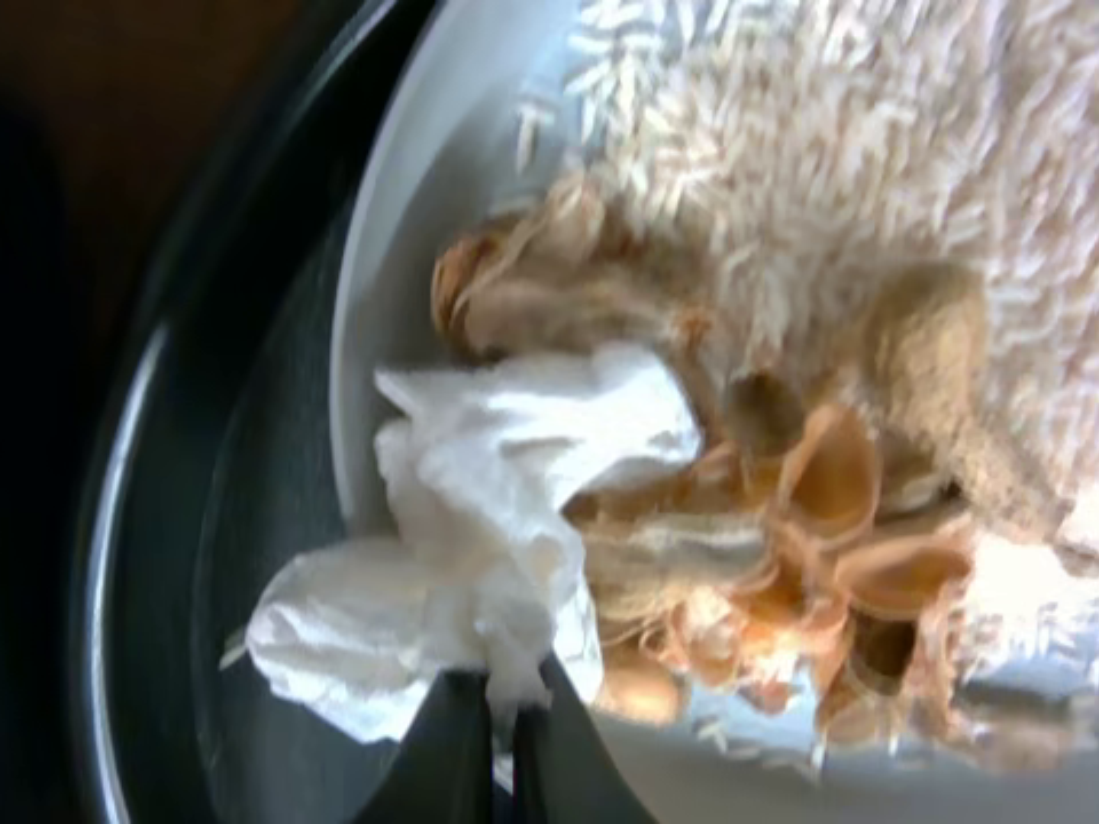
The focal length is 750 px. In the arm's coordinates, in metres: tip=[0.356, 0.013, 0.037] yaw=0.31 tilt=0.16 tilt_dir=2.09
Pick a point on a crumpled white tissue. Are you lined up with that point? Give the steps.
Crumpled white tissue: pixel (475, 539)
Spot straight below the gripper: (512, 539)
Offset right in the image ≈ -0.004 m
Offset up in the image ≈ 0.018 m
Image right, in the arm's axes = (cos(yaw), sin(yaw)) = (cos(0.31), sin(0.31)) = (0.952, 0.305)
Image up, in the arm's axes = (-sin(yaw), cos(yaw)) = (-0.305, 0.952)
Move = offset right × image right + offset up × image up = -0.004 × (0.952, 0.305) + 0.018 × (-0.305, 0.952) = (-0.009, 0.016) m
New position = tip + move = (0.356, 0.013) + (-0.009, 0.016) = (0.347, 0.029) m
Distance to move = √((-0.009)² + 0.016²) = 0.018 m
Lined up (within 0.02 m)? 0.018 < 0.02, so yes
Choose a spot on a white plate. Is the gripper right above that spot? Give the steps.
White plate: pixel (390, 252)
Spot straight below the gripper: (512, 539)
Offset right in the image ≈ -0.017 m
Offset up in the image ≈ 0.051 m
Image right, in the arm's axes = (cos(yaw), sin(yaw)) = (cos(0.31), sin(0.31)) = (0.952, 0.305)
Image up, in the arm's axes = (-sin(yaw), cos(yaw)) = (-0.305, 0.952)
Move = offset right × image right + offset up × image up = -0.017 × (0.952, 0.305) + 0.051 × (-0.305, 0.952) = (-0.032, 0.043) m
New position = tip + move = (0.356, 0.013) + (-0.032, 0.043) = (0.324, 0.056) m
Distance to move = √((-0.032)² + 0.043²) = 0.054 m
Lined up (within 0.02 m)? 0.054 ≥ 0.02, so no
